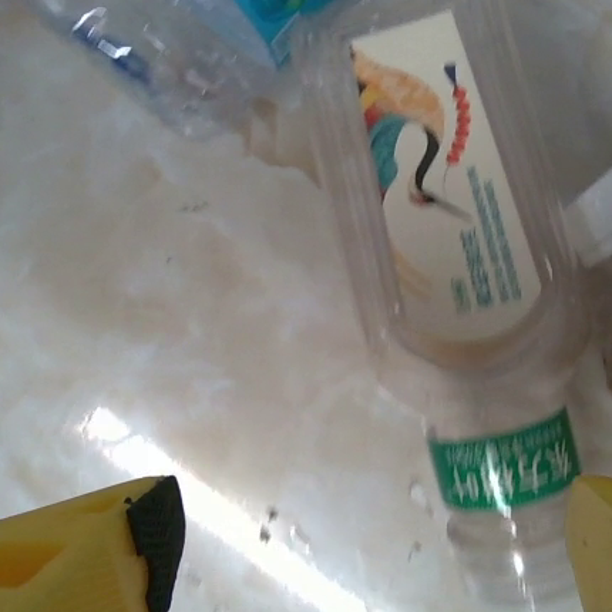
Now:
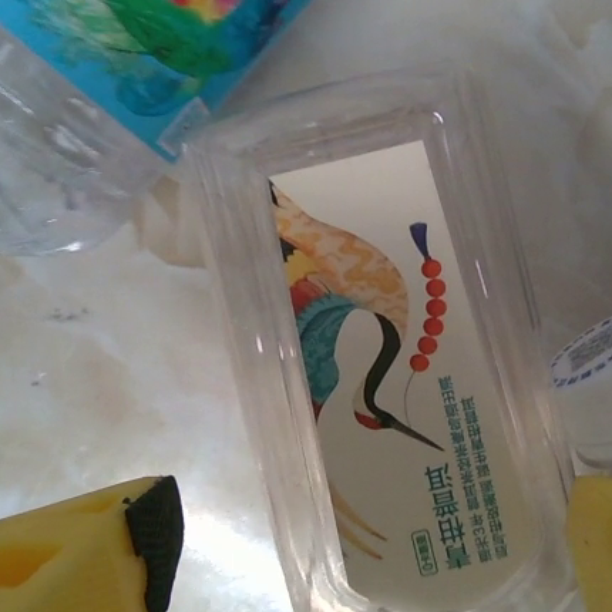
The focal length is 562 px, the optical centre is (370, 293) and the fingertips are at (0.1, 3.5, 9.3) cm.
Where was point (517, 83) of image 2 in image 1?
[533, 12]
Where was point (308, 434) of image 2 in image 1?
[376, 210]
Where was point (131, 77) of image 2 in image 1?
out of view
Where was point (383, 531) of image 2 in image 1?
[429, 278]
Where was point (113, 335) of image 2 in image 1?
[226, 220]
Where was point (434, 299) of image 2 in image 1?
[462, 113]
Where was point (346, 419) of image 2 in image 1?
[403, 199]
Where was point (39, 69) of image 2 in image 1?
out of view
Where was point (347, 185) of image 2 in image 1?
[401, 41]
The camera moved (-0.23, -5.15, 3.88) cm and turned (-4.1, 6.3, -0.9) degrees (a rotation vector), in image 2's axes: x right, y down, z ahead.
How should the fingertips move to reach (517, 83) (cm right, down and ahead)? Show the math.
Same point in image 1: (533, 12)
Lens distortion: small
With the camera's turn undone = (533, 12) rotated by (4.1, -6.3, 0.9) degrees = (477, -30)
Disparity in y = -30 - 83 = -113 px
Pixels from centre = -30 - 293 = -323 px
Depth = (focal length * move down - pixels from centre * move ahead) / disparity = (562 * (-5.15) - (-323) * 3.88) / (-113) = (-2894.3 - (-1253.24)) / (-113) = -1641.06 / (-113) = 14.5 cm
Right of the camera = (x - centre x) * depth / focal length = (517 - 370) * 14.5 / 562 = 3.8 cm
Down from the camera = (y - centre y) * depth / focal length = (83 - 293) * 14.5 / 562 = -5.4 cm
From the fingertips = (right, down, depth) - fingertips = (3.8, -5.4, 14.5) - (0.1, 3.5, 9.3) = (3.7, -8.9, 5.2) cm
Would the fingertips close on that exact spot? no
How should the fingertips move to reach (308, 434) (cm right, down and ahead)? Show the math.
Same point in image 1: (376, 210)
Lens distortion: small
With the camera's turn undone = (376, 210) rotated by (4.1, -6.3, 0.9) degrees = (315, 167)
Disparity in y = 167 - 434 = -267 px
Pixels from centre = 167 - 293 = -126 px
Depth = (focal length * move down - pixels from centre * move ahead) / disparity = (562 * (-5.15) - (-126) * 3.88) / (-267) = (-2894.3 - (-488.88)) / (-267) = -2405.42 / (-267) = 9.0 cm
Right of the camera = (x - centre x) * depth / focal length = (308 - 370) * 9.0 / 562 = -1.0 cm
Down from the camera = (y - centre y) * depth / focal length = (434 - 293) * 9.0 / 562 = 2.3 cm
From the fingertips = (right, down, depth) - fingertips = (-1.0, 2.3, 9.0) - (0.1, 3.5, 9.3) = (-1.1, -1.2, -0.3) cm
Would the fingertips close on that exact spot? maybe
